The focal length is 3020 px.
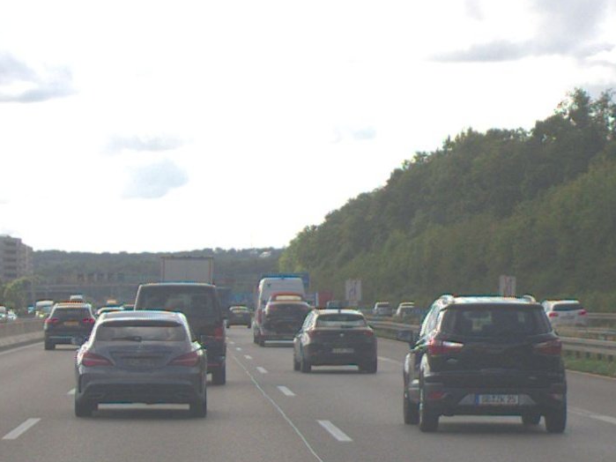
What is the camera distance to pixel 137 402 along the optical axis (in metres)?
38.9

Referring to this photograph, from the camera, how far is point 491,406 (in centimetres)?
3573

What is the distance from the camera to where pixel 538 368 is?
3466 centimetres

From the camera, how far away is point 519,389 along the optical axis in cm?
3461
